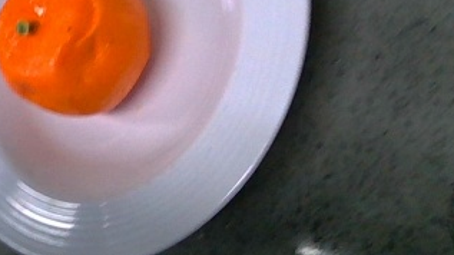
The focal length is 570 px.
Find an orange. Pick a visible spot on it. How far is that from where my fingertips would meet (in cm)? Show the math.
Where the fingertips would meet: pixel (200, 194), depth ~ 10.0 cm
Orange: pixel (73, 43), depth ~ 24.6 cm
Forward = object depth - fingertip depth = 24.6 - 10.0 = 14.6 cm
Right of the fingertips ~ -4.3 cm
Down from the fingertips ~ -3.2 cm
Straight-line distance = sqrt(forward**2 + right**2 + down**2) = sqrt(14.6**2 + (-4.3)**2 + (-3.2)**2) = 15.6 cm
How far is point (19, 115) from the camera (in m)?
0.307
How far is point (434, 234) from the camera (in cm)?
20.7
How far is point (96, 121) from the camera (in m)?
0.293
